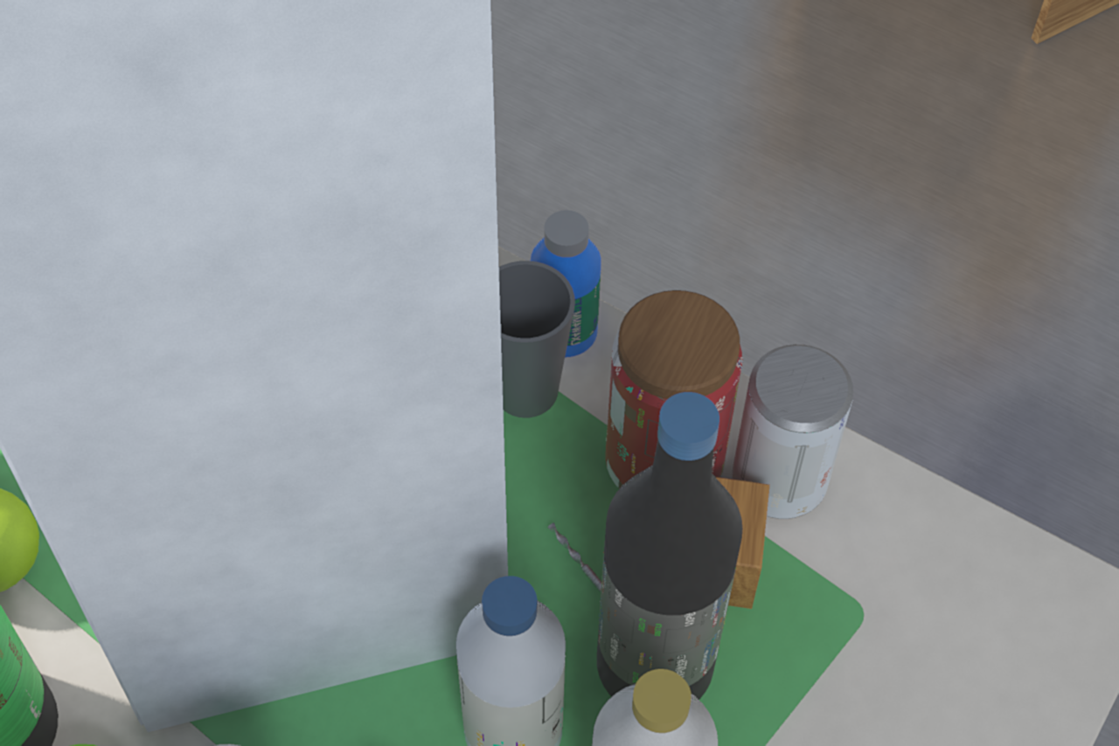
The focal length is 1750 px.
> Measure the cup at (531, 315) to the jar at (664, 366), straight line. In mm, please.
162 mm
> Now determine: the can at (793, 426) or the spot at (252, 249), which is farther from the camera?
the can at (793, 426)
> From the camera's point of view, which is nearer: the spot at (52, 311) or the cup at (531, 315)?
the spot at (52, 311)
